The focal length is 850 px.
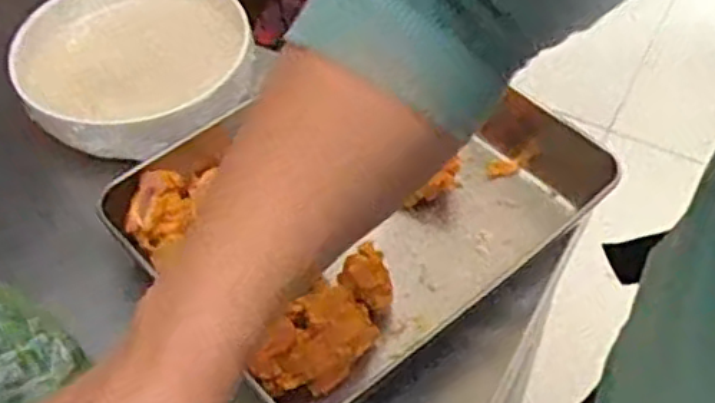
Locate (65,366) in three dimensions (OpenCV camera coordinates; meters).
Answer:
(-0.172, 0.097, 0.496)

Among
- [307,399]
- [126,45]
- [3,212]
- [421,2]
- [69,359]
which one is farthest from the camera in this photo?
[3,212]

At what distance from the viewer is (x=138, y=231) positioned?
595 millimetres

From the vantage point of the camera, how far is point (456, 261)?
62.1 cm

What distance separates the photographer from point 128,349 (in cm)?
35.7

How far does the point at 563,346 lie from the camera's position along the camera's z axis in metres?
0.854

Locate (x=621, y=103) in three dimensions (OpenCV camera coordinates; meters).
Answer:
(0.155, -0.057, 0.503)

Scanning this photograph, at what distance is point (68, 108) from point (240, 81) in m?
0.138

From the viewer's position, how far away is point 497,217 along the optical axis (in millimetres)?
654

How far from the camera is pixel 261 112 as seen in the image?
36.6 centimetres

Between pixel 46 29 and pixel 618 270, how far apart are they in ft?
1.558

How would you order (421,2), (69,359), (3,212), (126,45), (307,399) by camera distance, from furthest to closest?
(3,212), (126,45), (307,399), (69,359), (421,2)

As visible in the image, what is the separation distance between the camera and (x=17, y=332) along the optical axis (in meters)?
0.505

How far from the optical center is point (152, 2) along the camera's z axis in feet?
2.436

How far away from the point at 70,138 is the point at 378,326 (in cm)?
27.7

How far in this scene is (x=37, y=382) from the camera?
49.1 centimetres

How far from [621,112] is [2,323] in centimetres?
39.3

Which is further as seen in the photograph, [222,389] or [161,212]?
[161,212]

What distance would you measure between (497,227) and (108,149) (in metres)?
0.305

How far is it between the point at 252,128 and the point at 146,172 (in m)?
0.252

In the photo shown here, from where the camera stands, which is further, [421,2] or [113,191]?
[113,191]

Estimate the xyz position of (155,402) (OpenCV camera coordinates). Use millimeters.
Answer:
(-82, 82, 345)

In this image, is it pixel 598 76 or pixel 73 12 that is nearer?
pixel 598 76
